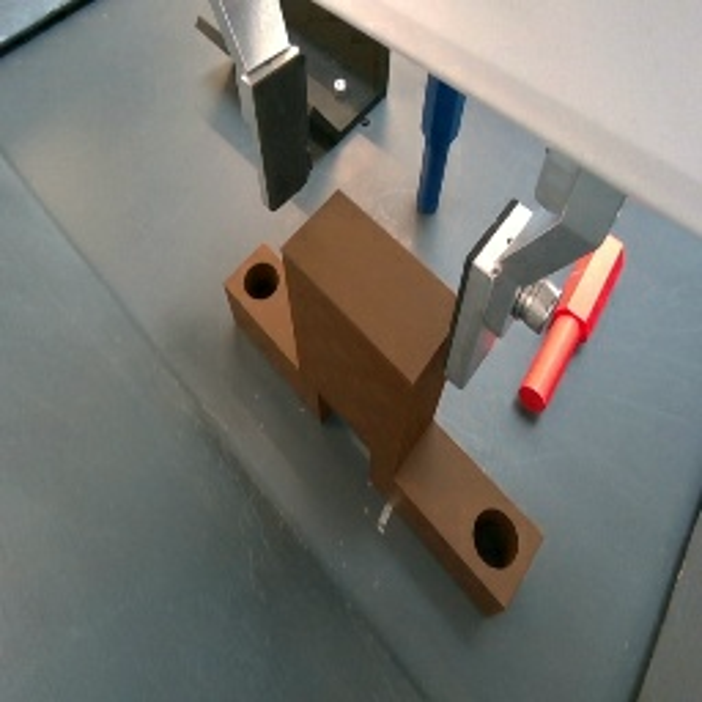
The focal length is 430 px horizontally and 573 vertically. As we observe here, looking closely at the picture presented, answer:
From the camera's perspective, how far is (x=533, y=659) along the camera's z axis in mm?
191

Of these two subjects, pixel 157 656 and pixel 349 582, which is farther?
pixel 349 582

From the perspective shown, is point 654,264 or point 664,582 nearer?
point 664,582

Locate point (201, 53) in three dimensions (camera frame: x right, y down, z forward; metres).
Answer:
(-0.121, -0.191, 0.363)

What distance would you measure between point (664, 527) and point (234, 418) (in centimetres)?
22.6

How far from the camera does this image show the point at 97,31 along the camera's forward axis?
37.6 centimetres

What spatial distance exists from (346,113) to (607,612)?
0.935 feet

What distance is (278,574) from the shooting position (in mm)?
179

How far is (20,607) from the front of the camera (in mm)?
126

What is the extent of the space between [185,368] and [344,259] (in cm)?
13.9

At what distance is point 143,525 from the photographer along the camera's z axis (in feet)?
0.54

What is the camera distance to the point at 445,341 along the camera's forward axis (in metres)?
0.14

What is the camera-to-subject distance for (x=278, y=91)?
142 millimetres

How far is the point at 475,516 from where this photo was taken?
0.609 feet

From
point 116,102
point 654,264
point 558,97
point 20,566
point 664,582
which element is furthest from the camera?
point 116,102

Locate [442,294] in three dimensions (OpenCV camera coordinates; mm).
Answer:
(33, -14, 144)

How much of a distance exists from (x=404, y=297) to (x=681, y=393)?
0.654ft

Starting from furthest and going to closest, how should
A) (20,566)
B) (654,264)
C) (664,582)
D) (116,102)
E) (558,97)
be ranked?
(116,102)
(654,264)
(664,582)
(20,566)
(558,97)

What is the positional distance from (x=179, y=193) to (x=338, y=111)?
126 mm

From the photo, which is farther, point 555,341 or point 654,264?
point 654,264

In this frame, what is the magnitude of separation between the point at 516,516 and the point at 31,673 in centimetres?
17.5

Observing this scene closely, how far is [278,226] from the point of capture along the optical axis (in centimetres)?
28.9

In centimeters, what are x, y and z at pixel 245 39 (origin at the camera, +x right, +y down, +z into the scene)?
(-3.0, -7.2, 13.2)
